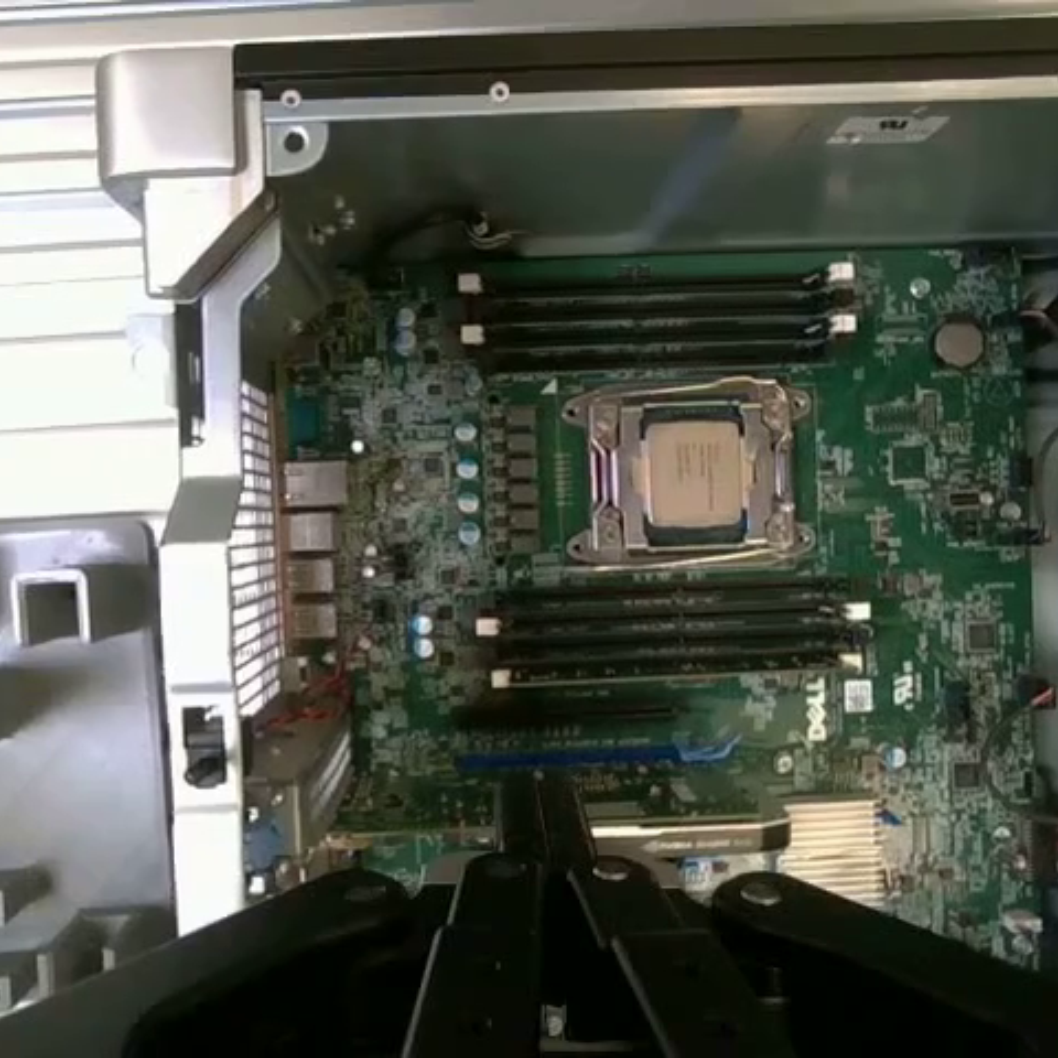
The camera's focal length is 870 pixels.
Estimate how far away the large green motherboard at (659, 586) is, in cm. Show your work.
Real size ≈ 23.0 cm
Edges: (651, 258), (667, 856)
Apparent size = √((667 − 651)² + (856 − 258)²) = 598 px
Distance from the camera = focal length × real size / apparent size = 870 × 23.0 / 598 = 33.5 cm
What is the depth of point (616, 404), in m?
0.353
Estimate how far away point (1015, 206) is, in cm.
30.7
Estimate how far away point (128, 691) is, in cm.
37.4
